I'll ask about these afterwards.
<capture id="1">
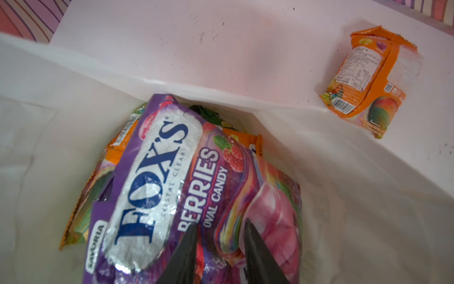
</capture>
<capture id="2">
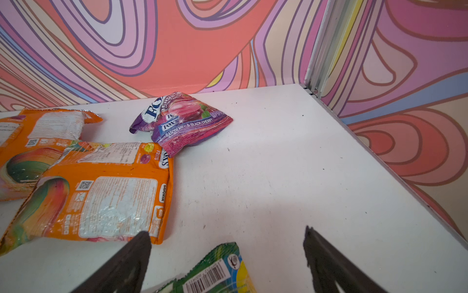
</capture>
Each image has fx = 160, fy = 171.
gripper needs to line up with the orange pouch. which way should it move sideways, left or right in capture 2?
Left
